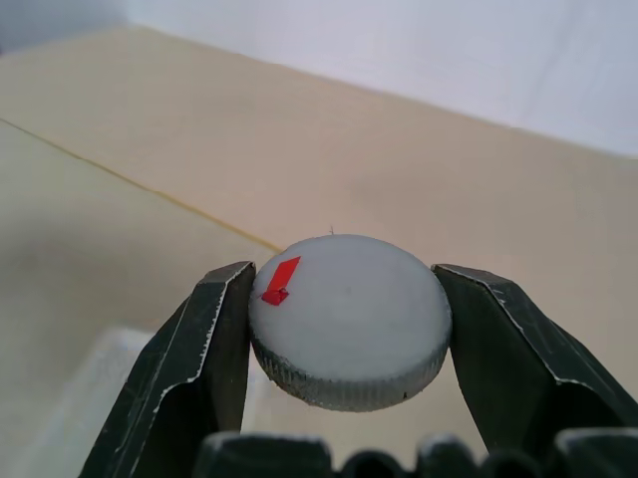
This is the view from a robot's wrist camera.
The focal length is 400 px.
Query: For a 0.07 m opening, is the grey ribbed lid @ (351, 338) narrow enough?
(A) No (B) Yes
Result: (B)
Query: For this image, determine the depth of the grey ribbed lid @ (351, 338).
(A) 0.08 m (B) 0.24 m (C) 0.11 m (D) 0.16 m
Result: (A)
